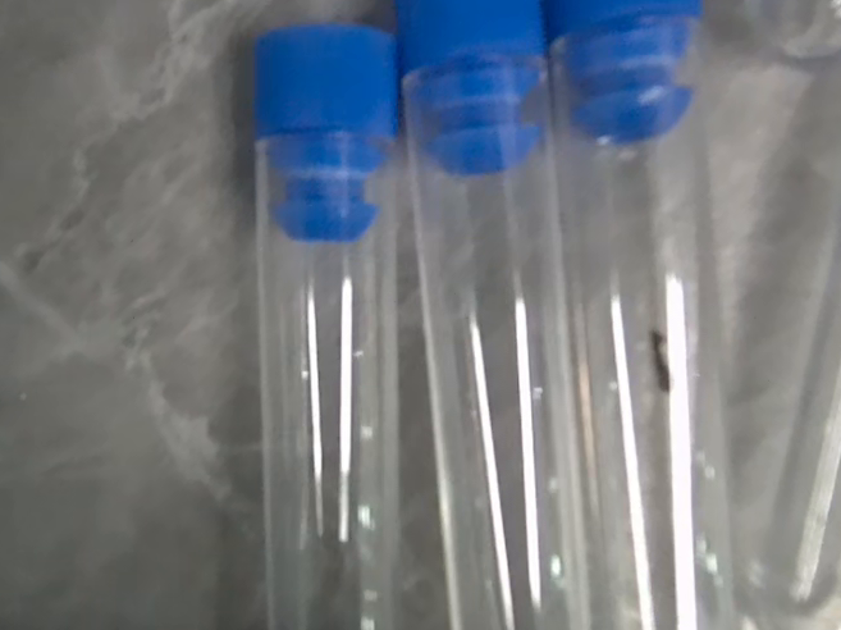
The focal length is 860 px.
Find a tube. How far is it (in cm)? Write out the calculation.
Location: (324, 100)
Opposite edges: (265, 523), (396, 521)
Size in pixels = sqrt((396 - 265)^2 + (523 - 521)^2) = 131 px
Actual size: about 1.5 cm
Distance from the camera = focal length * actual size / size in pixels = 860 * 1.5 / 131 = 9.8 cm
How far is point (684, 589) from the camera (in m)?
0.098
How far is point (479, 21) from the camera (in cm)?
8.9
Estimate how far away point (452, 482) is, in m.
0.100
